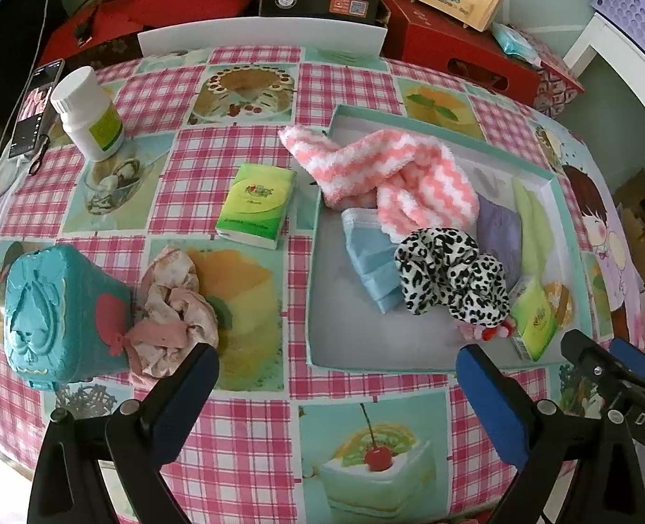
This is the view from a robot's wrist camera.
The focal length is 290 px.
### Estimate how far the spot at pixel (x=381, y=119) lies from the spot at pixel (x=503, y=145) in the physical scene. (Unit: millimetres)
195 mm

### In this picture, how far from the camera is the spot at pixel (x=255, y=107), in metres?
0.275 m

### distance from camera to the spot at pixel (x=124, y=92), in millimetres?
268 mm

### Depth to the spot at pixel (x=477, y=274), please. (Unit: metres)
0.173 m

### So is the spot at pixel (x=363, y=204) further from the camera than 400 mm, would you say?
No

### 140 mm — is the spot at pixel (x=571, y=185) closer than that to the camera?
No

